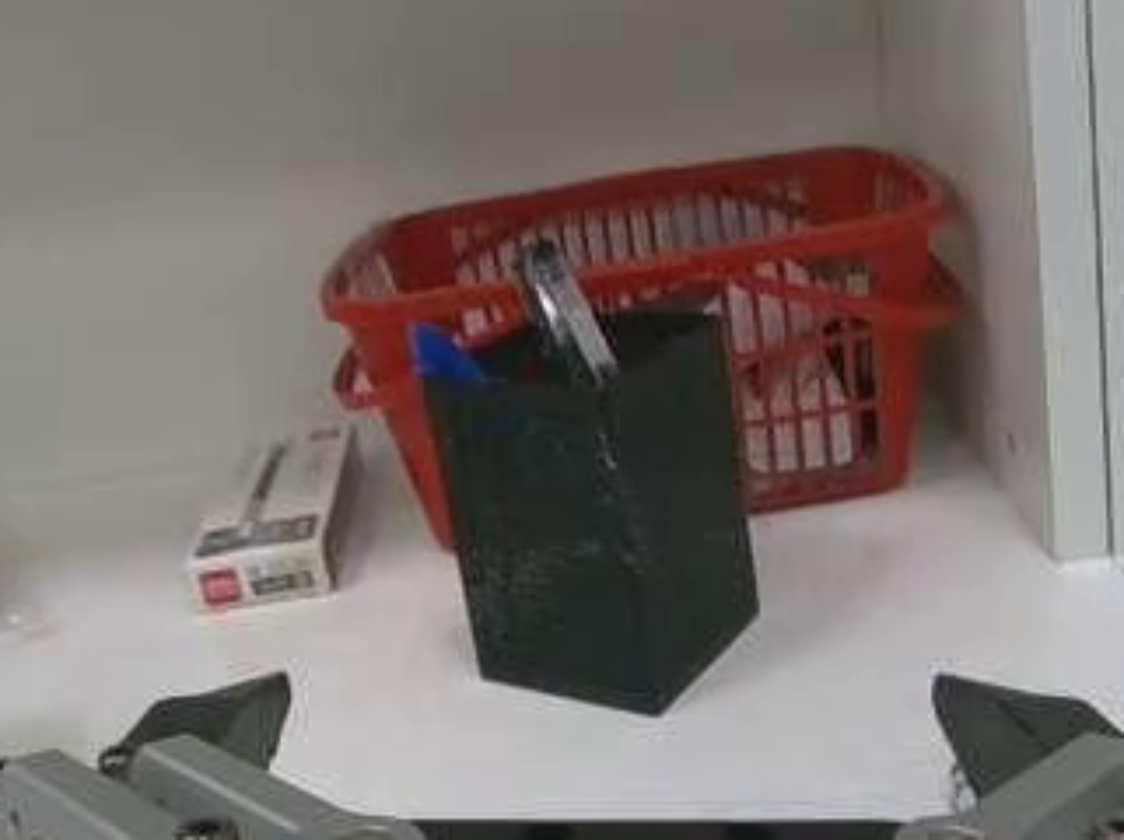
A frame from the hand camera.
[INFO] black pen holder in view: yes
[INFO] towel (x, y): not in frame
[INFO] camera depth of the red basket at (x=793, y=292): 496 millimetres
